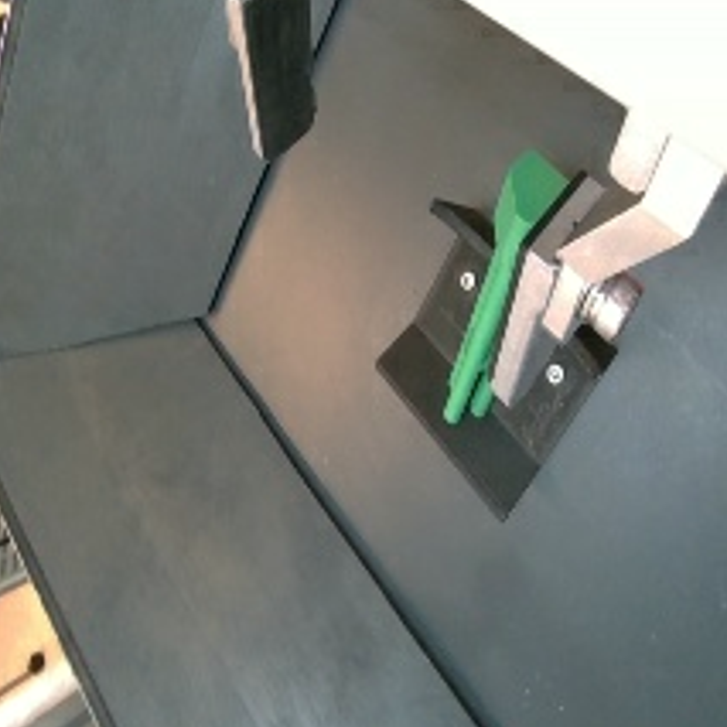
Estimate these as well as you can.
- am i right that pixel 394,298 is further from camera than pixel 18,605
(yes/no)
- no
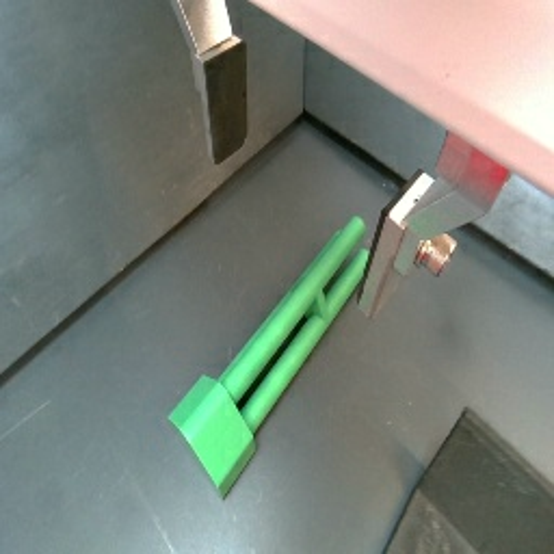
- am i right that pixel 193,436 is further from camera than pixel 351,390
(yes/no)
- no
